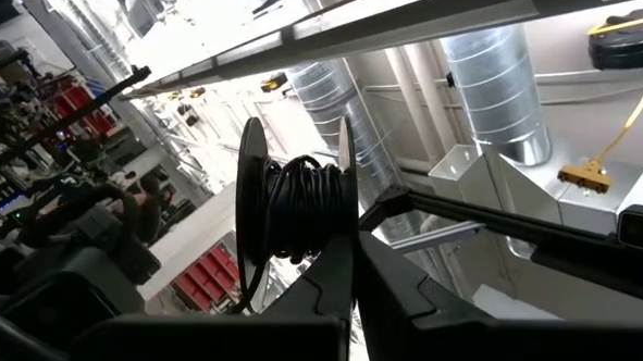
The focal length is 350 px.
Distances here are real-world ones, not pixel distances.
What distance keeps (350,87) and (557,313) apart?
251.1 cm

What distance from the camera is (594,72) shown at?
1544 mm

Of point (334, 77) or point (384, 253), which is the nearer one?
point (384, 253)

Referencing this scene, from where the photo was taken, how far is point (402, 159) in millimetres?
3100

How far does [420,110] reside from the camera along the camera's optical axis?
2433mm

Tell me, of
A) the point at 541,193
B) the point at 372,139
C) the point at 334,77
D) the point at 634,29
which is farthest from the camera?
the point at 372,139

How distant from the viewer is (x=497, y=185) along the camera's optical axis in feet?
5.766

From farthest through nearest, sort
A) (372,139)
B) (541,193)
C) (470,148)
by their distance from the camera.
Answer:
(372,139) → (470,148) → (541,193)

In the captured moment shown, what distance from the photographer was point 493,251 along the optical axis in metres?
3.040

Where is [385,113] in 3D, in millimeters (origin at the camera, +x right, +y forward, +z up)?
(518, 2872, 540)

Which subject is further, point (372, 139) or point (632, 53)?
point (372, 139)

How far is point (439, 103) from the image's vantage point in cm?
230.1

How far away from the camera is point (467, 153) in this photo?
208.1cm

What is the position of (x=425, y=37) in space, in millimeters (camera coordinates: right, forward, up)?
(335, 1141, 460)

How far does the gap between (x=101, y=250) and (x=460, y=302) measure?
232 millimetres

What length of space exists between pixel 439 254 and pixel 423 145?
91.7 cm

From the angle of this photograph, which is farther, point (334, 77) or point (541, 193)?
point (334, 77)

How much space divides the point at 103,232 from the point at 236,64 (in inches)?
95.48

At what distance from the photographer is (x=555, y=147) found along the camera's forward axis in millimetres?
1732

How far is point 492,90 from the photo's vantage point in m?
1.443

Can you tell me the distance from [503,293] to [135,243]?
3.697m

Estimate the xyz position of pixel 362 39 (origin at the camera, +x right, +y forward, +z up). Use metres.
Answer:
(0.155, 1.331, 0.528)

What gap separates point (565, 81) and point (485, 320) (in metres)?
2.036
